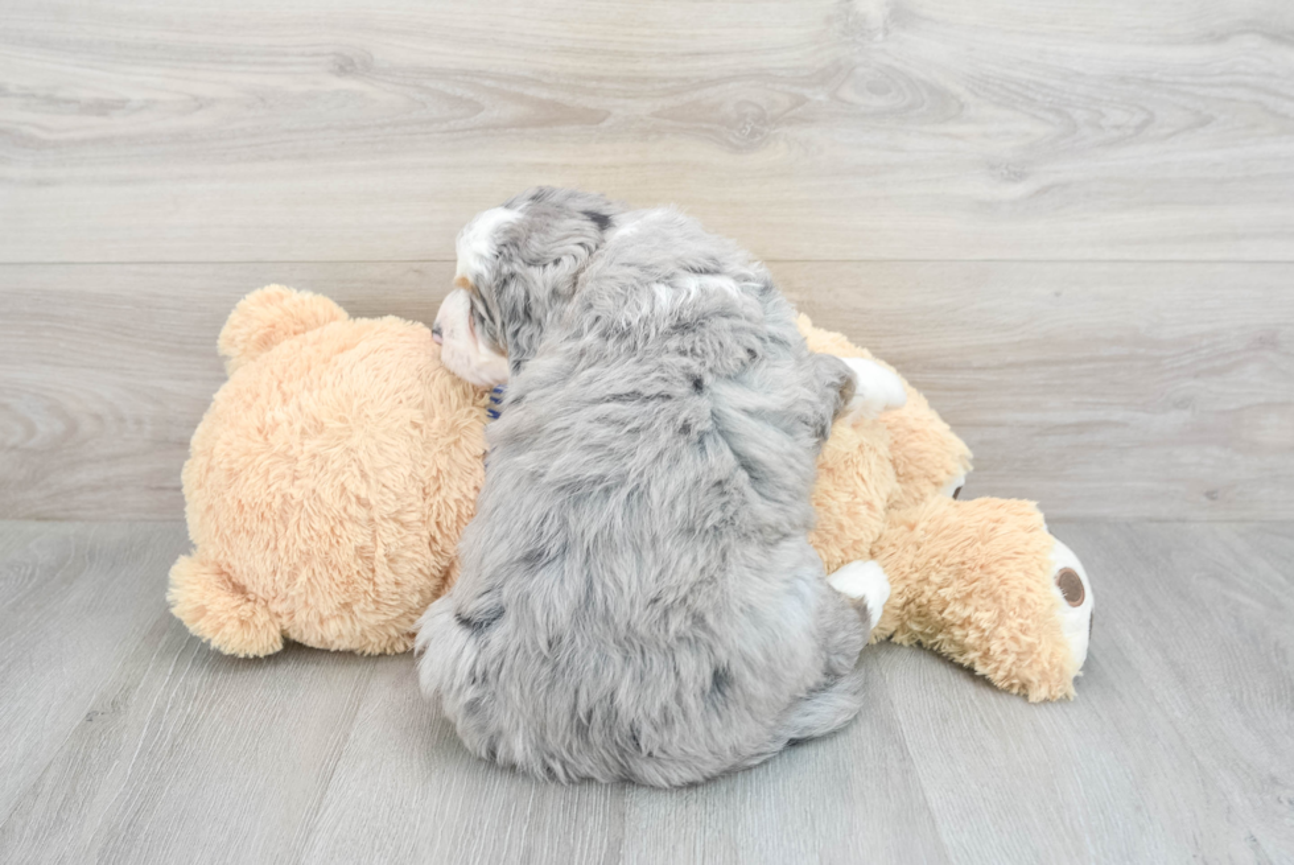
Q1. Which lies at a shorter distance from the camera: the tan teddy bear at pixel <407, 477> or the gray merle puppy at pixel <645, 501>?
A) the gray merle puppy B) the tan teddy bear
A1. A

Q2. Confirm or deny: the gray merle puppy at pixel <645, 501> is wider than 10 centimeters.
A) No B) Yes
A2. B

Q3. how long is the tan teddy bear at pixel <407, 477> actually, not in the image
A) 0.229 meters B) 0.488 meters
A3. B

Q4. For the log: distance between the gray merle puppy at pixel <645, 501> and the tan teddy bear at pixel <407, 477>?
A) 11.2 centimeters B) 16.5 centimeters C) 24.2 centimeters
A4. B

